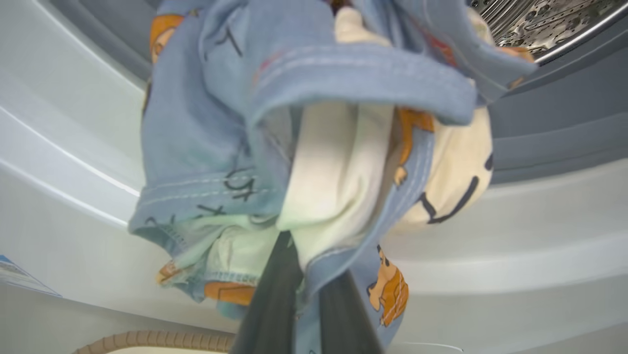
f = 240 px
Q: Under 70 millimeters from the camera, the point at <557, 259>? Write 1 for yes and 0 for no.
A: 0
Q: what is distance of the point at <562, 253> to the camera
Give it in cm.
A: 13 centimeters.
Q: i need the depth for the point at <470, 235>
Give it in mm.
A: 139 millimeters.
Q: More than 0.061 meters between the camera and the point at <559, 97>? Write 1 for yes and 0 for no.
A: 1
